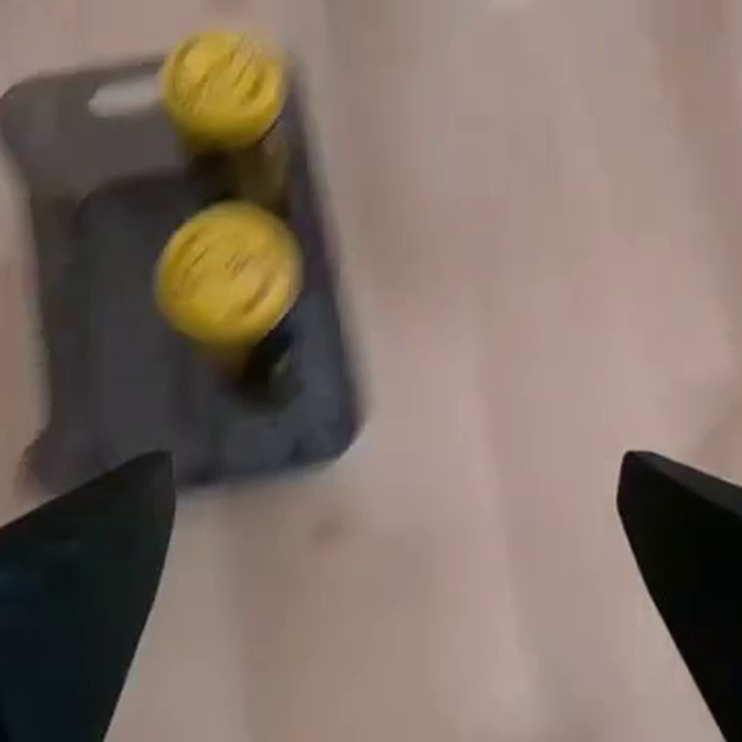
### Given a maximum fingertip travel of 40cm, is the yellow-lidded brown jar at column 223, row 73 out of reach of the gripper? Answer yes or no.
no

### Suppose the gripper slides to the right. Is it moving toward the yellow-lidded spice jar at column 227, row 264? Answer yes or no.
no

### If the yellow-lidded spice jar at column 227, row 264 were slid to the yellow-lidded brown jar at column 223, row 73, which way would it move in the image, down or up?
up

